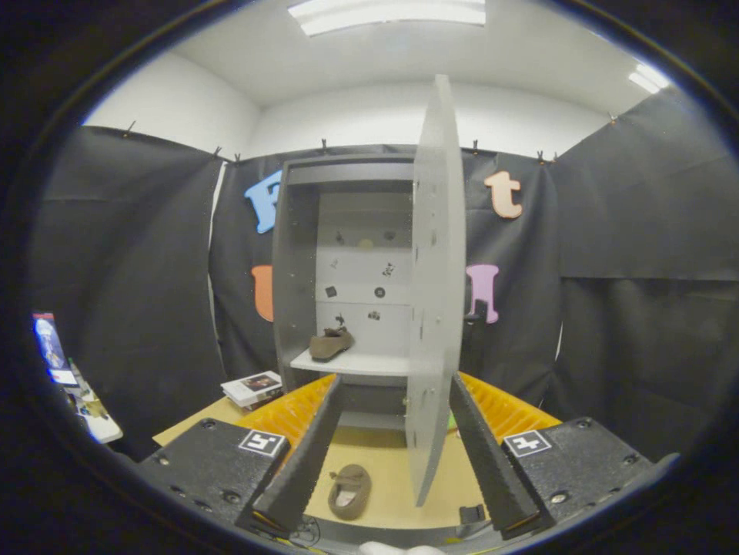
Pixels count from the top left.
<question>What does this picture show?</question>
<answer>A fisheye view past two gripper fingers shows an open grey cabinet with a brown shoe on its shelf, another brown shoe on the wooden surface in front, and colourful letters on black curtains behind.</answer>
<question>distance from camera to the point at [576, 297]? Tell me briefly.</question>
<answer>Somewhere near 820 mm.</answer>
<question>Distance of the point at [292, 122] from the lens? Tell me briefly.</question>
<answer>It's roughly 1223 mm from the lens.</answer>
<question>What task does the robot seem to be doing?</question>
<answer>Probably putting shoes in a cabinet.</answer>
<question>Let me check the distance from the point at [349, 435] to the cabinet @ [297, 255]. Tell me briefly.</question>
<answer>Around 700 mm, point to point.</answer>
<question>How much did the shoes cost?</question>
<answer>The photo can't show that.</answer>
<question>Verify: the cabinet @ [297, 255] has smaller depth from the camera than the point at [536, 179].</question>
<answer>yes</answer>
